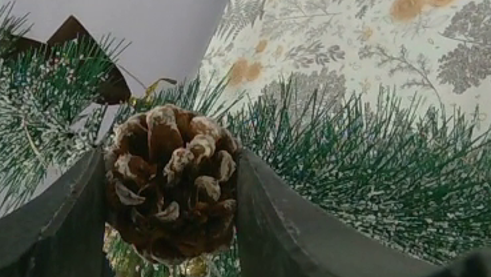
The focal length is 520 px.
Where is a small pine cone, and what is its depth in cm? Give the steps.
Position in the image: (170, 156)
Opposite edges: (167, 263), (175, 107)
Size in the image = √((175 − 167)² + (263 − 107)²) = 156 px
Physical size ≈ 4.1 cm
Distance from the camera = focal length × physical size / size in the image = 520 × 4.1 / 156 = 13.7 cm
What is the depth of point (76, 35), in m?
0.255
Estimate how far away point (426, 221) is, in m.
0.227
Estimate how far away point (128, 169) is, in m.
0.131
